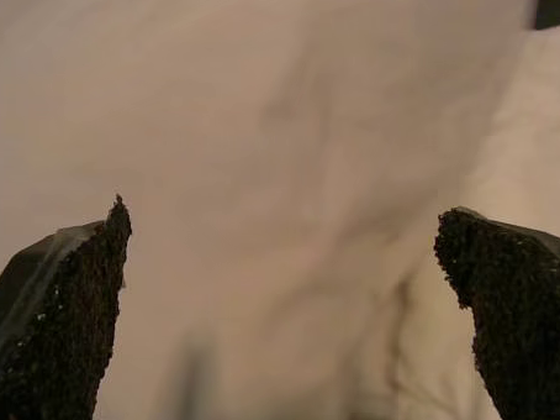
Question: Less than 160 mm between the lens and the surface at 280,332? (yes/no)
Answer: No

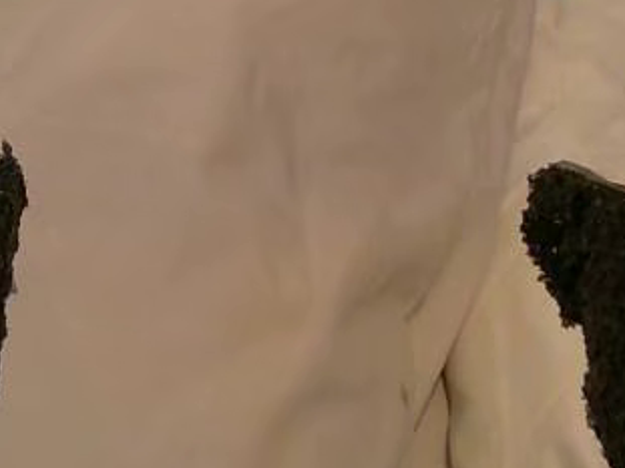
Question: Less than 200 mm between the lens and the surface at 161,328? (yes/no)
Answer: No

